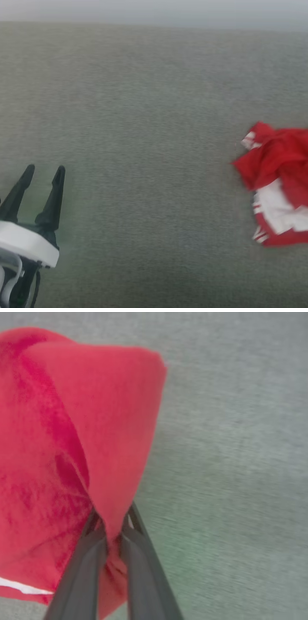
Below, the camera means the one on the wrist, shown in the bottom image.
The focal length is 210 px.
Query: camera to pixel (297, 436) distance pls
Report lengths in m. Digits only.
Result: 0.153
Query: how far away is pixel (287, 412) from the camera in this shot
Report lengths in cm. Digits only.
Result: 15.3
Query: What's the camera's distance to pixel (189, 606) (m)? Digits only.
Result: 0.144
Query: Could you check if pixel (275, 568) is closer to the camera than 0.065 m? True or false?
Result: False
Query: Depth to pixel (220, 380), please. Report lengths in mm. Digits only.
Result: 150
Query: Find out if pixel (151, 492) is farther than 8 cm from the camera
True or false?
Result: True
